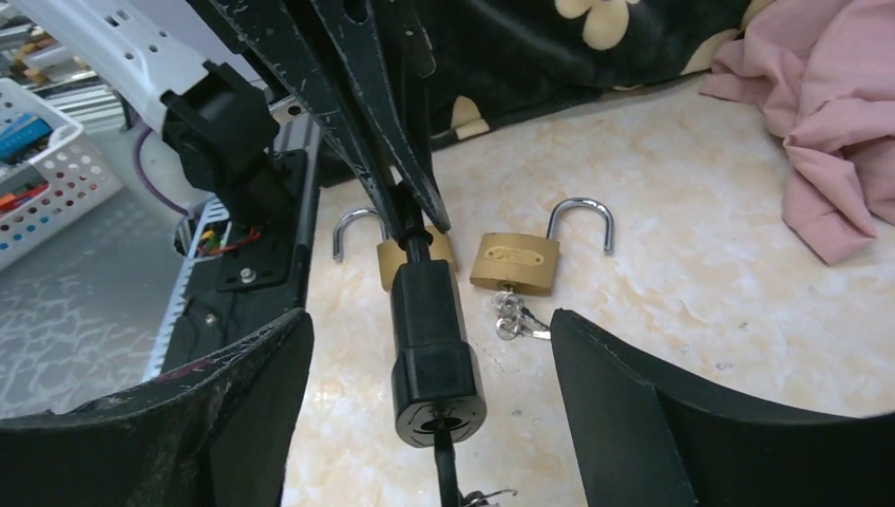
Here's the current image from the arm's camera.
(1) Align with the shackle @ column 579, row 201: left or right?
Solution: That's right.
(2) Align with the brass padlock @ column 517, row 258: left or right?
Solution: That's right.
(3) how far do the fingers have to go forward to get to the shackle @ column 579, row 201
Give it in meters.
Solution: 0.230 m or so.
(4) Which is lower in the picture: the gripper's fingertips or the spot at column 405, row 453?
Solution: In the picture, the spot at column 405, row 453 appears lower than the gripper's fingertips.
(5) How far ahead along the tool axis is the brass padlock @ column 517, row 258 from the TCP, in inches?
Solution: Roughly 6.3 in ahead of the tips.
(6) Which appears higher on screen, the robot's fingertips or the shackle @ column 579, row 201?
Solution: In the picture, the shackle @ column 579, row 201 appears higher than the robot's fingertips.
